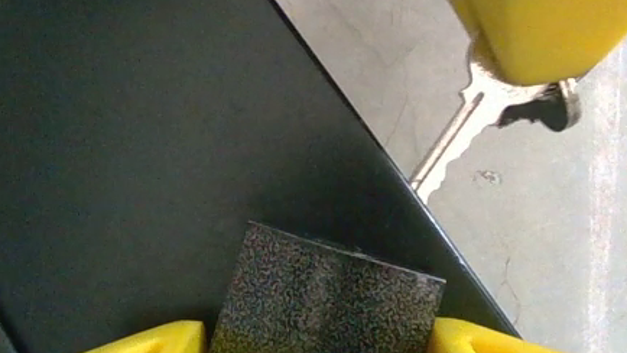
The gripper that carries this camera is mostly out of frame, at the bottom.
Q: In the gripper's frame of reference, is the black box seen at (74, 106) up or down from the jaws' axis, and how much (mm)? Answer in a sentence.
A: The up/down move of the end effector in its own frame that lines it up with the black box seen at (74, 106) is 33mm up.
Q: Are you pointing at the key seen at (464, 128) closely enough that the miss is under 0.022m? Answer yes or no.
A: No.
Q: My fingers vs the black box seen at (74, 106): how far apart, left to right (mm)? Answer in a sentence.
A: The side-to-side move that centers the gripper on the black box seen at (74, 106) is 43mm to the left.
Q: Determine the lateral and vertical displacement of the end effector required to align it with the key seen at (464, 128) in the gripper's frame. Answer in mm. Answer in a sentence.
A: To center the key seen at (464, 128) on the tool axis, the gripper moves 27mm to the right and 28mm up.
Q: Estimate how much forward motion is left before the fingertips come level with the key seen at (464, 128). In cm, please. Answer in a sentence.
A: Measured along the approach axis, the fingertips are short of the key seen at (464, 128) by 2.6cm.
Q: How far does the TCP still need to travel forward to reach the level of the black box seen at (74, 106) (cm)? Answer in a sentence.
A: The along-axis distance from the fingertips to the black box seen at (74, 106) works out to 2.4cm.
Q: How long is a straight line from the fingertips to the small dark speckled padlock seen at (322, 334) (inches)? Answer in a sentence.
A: The distance separating the small dark speckled padlock seen at (322, 334) from the fingertips is 0.5in.
